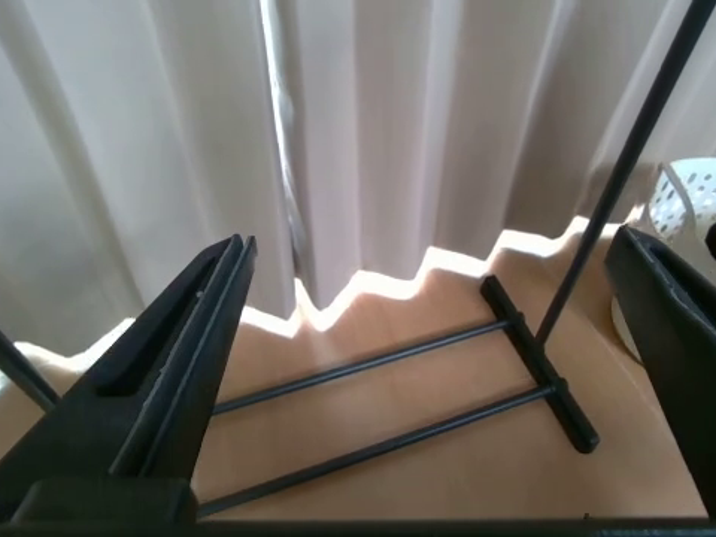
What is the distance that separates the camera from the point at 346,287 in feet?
3.509

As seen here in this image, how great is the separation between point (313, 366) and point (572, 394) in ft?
1.671

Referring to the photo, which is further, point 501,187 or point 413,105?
point 501,187

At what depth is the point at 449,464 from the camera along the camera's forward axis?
84.0cm

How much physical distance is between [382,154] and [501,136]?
22.3 centimetres

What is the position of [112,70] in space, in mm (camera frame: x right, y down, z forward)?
(-294, -238, 606)

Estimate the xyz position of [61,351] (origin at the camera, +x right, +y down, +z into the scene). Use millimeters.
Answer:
(-553, 155, 951)

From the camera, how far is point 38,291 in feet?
2.727

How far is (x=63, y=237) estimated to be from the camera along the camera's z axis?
779mm

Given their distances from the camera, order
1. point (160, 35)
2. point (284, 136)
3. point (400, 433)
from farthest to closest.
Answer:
1. point (400, 433)
2. point (284, 136)
3. point (160, 35)

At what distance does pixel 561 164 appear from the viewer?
39.41 inches

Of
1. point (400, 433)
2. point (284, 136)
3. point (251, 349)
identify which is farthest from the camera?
point (251, 349)

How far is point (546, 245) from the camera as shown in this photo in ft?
3.874

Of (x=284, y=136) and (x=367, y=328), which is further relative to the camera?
(x=367, y=328)

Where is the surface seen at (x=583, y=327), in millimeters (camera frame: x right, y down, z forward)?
(493, 128, 1025)

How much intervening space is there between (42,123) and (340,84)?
384 mm

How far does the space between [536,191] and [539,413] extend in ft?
1.574

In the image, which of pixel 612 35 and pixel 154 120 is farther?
pixel 612 35

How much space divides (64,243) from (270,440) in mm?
465

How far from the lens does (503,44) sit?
0.742m

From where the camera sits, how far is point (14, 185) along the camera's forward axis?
27.12 inches

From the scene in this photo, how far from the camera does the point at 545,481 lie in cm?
81.5

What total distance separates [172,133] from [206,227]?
19.5cm
